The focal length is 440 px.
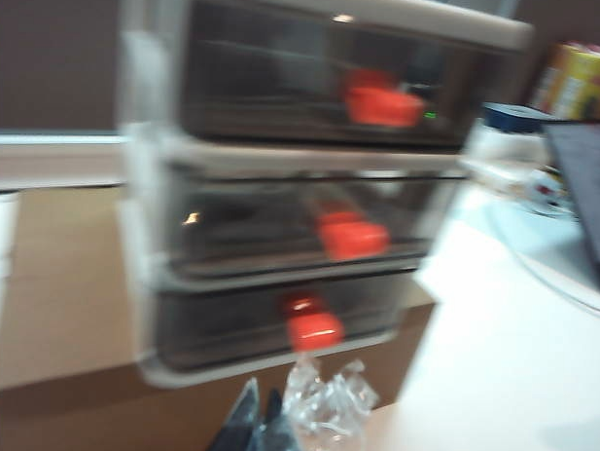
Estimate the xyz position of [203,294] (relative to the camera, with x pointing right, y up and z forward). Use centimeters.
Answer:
(-4.0, -2.8, 18.2)

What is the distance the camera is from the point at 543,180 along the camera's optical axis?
2.446ft

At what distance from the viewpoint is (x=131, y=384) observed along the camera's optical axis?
209 mm

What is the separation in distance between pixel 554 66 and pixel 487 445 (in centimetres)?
80.4

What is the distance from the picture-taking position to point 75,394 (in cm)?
19.7

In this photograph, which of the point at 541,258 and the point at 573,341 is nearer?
the point at 573,341

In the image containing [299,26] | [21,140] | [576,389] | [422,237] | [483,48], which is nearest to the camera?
[299,26]

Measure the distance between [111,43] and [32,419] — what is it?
47.9cm

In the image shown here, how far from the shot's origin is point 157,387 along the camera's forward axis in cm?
21.6

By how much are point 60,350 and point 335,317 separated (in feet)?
0.420

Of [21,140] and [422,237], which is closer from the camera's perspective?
[422,237]

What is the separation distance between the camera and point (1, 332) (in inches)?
8.08

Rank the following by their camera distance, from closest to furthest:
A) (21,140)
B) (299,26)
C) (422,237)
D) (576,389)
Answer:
1. (299,26)
2. (422,237)
3. (576,389)
4. (21,140)

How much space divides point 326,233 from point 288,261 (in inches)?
0.88

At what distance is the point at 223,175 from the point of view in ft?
0.521

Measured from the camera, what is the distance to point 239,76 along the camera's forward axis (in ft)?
0.472

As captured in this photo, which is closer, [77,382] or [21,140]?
[77,382]

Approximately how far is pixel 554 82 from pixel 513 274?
525 millimetres

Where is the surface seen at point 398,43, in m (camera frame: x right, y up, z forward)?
(0.035, 0.065, 0.158)

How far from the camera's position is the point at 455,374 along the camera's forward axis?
0.361 meters

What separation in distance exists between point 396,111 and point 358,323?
114 mm

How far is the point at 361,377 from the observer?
0.286 metres

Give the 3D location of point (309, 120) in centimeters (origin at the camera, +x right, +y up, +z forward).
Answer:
(0.4, 3.8, 16.2)
